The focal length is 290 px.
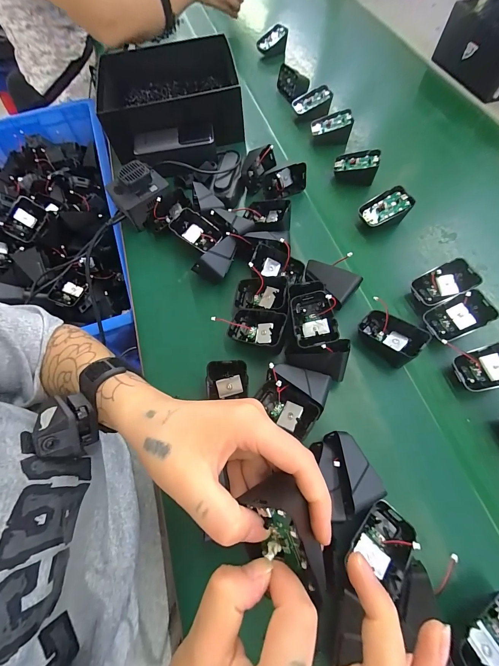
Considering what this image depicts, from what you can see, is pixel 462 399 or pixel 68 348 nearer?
pixel 68 348

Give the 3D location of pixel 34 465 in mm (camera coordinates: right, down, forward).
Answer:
(-154, 95, 208)

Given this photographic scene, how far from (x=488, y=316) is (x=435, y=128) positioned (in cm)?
48.6

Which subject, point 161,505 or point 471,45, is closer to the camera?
point 161,505

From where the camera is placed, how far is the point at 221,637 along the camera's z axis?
14.1cm

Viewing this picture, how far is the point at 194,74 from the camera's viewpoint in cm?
56.6

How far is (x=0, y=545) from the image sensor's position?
6.84 inches

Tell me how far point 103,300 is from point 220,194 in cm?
26.8

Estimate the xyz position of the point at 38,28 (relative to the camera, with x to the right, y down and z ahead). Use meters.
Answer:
(-0.476, -0.688, 0.656)

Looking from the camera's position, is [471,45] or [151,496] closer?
[151,496]

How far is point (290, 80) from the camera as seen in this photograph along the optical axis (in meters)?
0.585

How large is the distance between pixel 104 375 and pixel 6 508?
0.335 ft

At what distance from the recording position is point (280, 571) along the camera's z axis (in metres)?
0.155

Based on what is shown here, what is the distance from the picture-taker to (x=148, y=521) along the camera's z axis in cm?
32.3

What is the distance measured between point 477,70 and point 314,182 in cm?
42.4

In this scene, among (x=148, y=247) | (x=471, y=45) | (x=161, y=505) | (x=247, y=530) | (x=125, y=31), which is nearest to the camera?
(x=247, y=530)

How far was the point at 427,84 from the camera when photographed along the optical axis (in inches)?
24.33

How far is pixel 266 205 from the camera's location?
0.432 meters

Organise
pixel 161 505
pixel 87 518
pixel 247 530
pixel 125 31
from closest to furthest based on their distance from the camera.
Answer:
pixel 247 530 → pixel 87 518 → pixel 161 505 → pixel 125 31

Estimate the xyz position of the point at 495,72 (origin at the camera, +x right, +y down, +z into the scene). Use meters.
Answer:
(0.452, -0.478, 0.533)

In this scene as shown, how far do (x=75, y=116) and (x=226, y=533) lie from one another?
3.025 feet

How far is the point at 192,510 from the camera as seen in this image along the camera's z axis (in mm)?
157

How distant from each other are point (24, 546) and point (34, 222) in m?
0.517
